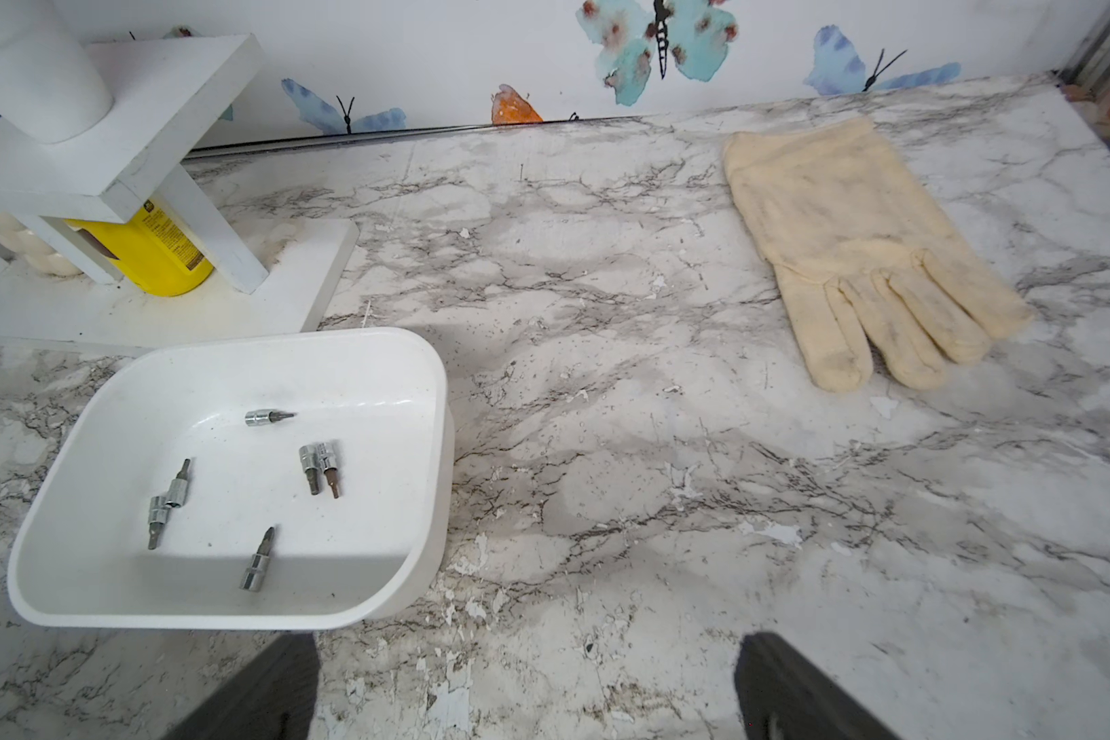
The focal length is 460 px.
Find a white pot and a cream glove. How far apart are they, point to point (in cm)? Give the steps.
White pot: pixel (3, 45), depth ~ 22.2 cm
Cream glove: pixel (880, 272), depth ~ 31.8 cm
Difference in the image plane ~ 51.0 cm
Depth difference = 31.8 - 22.2 = 9.6 cm
Total distance = sqrt(difference in the image plane**2 + depth difference**2) = sqrt(51.0**2 + 9.6**2) = 51.9 cm
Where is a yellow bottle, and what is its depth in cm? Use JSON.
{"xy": [147, 246], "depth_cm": 35.6}
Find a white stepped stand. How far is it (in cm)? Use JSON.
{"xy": [93, 176], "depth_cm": 23.9}
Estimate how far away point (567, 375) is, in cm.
33.0
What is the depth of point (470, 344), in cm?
35.6
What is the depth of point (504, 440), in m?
0.313
